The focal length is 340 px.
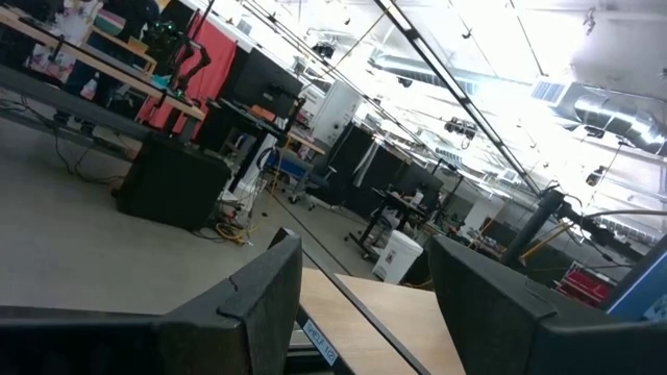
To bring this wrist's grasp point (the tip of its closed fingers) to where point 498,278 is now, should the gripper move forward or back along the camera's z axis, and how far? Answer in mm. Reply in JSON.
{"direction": "back", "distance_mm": 35}

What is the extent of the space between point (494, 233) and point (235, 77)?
362.7 cm

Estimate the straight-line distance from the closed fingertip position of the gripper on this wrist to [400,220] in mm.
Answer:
4678

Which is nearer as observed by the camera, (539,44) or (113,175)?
(113,175)

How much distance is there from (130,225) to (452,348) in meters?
2.446

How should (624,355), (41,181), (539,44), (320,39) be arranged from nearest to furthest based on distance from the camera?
(624,355) < (41,181) < (539,44) < (320,39)

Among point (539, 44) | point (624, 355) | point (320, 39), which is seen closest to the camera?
point (624, 355)

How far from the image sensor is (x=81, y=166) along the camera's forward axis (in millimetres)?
2565

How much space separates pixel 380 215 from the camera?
4635 millimetres

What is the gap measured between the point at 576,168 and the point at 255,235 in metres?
4.190

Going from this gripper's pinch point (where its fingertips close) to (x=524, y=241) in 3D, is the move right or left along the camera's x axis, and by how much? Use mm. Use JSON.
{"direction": "right", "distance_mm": 583}

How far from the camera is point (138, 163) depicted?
2381mm

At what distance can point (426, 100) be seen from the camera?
5103mm

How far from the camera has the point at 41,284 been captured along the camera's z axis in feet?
4.717

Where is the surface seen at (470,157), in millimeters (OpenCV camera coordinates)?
(1971, -490, 4948)

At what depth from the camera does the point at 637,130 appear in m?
3.097

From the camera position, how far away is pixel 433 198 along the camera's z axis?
15.182 feet

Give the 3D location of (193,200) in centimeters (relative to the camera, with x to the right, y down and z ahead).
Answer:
(-107.6, 7.1, 253.5)

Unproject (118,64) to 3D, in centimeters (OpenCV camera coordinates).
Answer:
(-140.7, -82.1, 215.7)

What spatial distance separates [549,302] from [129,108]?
2962mm

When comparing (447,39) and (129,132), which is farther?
(447,39)

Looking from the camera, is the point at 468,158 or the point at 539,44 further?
the point at 468,158

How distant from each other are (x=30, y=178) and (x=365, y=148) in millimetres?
3587

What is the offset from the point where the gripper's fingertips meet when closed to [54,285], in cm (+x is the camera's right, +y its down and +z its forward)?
(-125.0, 39.8, 136.0)

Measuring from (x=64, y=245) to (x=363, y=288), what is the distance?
6.522 feet

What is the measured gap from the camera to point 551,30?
10.358ft

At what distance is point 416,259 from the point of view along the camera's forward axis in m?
3.533
